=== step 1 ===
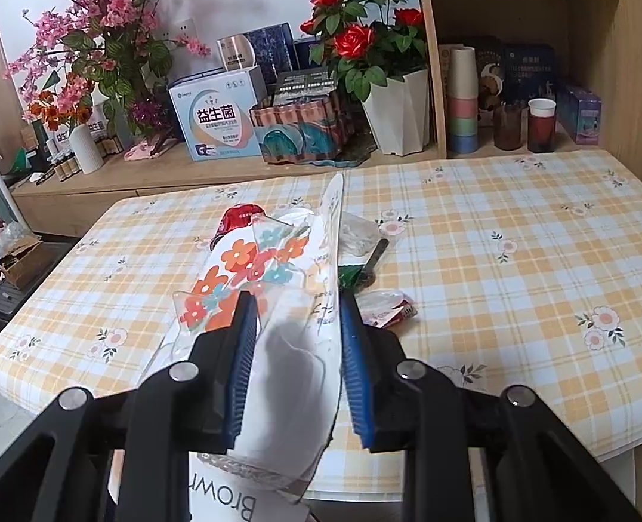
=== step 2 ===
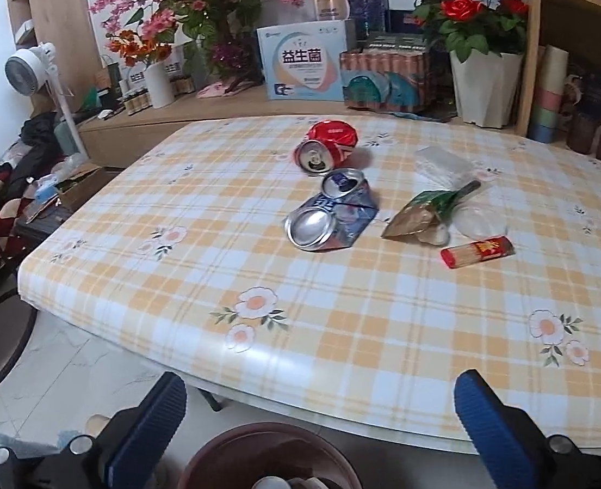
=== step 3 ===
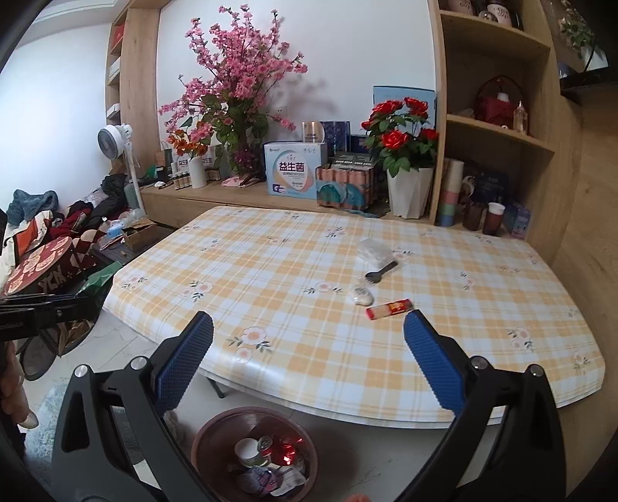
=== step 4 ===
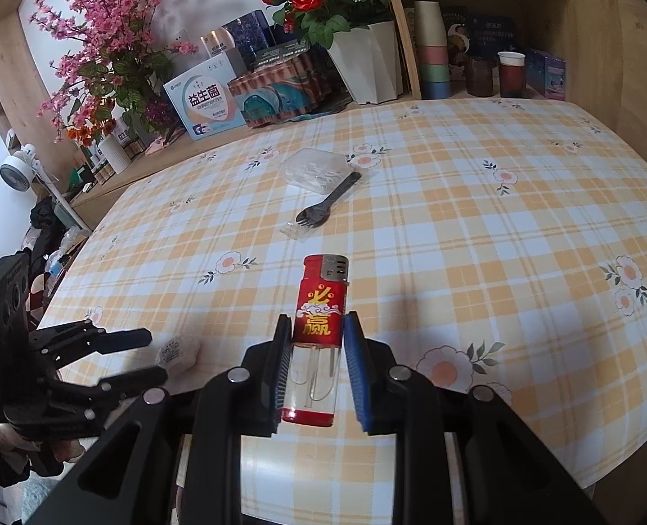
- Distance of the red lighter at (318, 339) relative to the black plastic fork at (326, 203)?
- Roughly 20.1 centimeters
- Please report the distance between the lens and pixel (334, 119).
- Roughly 46.6 centimeters
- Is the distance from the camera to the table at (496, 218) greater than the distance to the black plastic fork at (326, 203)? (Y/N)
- N
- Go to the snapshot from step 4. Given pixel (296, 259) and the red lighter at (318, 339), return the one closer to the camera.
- The red lighter at (318, 339)
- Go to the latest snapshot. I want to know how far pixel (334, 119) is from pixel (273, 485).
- Roughly 52.9 centimeters
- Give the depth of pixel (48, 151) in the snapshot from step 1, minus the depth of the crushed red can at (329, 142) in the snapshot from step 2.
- 108.5 centimeters
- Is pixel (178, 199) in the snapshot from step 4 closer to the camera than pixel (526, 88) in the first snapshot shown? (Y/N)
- Y
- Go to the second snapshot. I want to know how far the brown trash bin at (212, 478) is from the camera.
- Roughly 41.5 centimeters
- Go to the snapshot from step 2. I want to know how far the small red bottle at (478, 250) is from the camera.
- Roughly 30.5 centimeters
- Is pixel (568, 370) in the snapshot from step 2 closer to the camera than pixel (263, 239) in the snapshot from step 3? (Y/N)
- Y
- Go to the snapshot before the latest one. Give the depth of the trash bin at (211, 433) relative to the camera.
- Roughly 37.4 centimeters
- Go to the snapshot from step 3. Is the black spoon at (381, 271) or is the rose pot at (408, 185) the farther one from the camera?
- The rose pot
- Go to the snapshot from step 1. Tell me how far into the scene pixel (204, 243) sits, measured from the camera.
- Roughly 61.3 centimeters
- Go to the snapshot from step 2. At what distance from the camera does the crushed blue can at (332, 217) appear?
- Roughly 34.7 centimeters
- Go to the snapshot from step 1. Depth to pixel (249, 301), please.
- Roughly 11.8 centimeters
